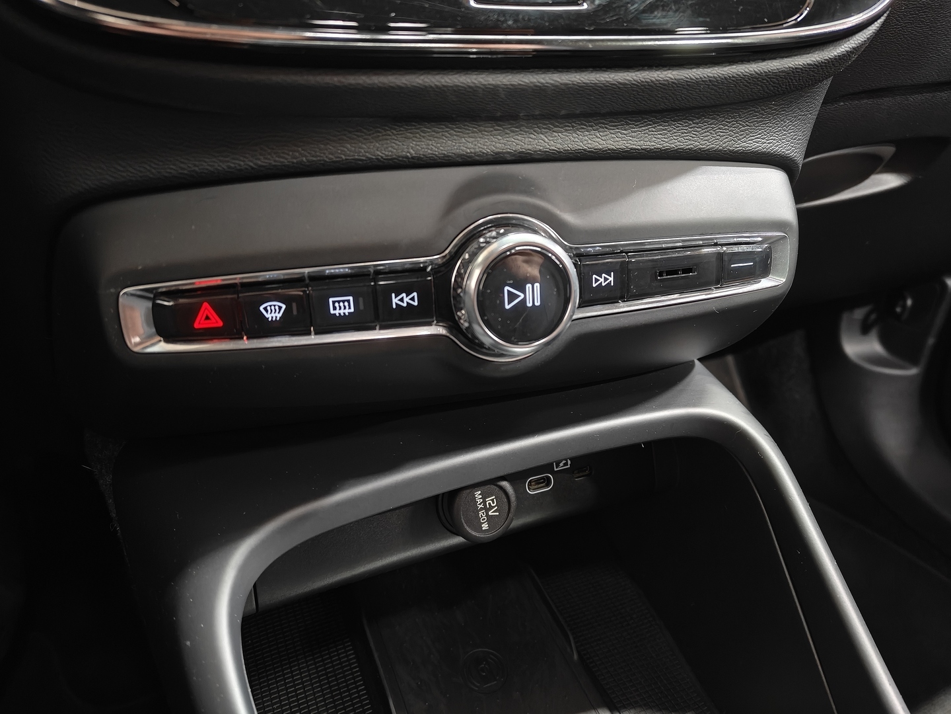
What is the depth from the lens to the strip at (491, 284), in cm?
22.8
